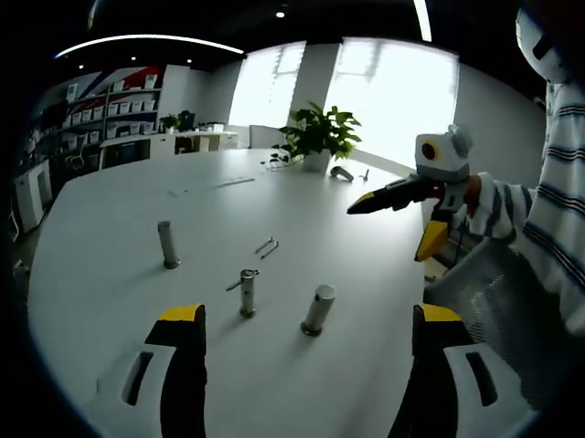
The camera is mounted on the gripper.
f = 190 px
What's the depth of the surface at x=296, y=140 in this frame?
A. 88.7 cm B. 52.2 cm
A.
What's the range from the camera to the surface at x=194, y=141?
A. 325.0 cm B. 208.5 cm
A.
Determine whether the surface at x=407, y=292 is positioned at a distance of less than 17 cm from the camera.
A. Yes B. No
B.
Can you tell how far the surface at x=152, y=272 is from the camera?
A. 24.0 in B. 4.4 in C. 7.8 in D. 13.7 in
C.
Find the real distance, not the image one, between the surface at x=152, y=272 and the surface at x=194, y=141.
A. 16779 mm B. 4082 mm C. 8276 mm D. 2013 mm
B.
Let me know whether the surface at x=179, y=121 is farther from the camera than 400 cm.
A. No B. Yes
A.
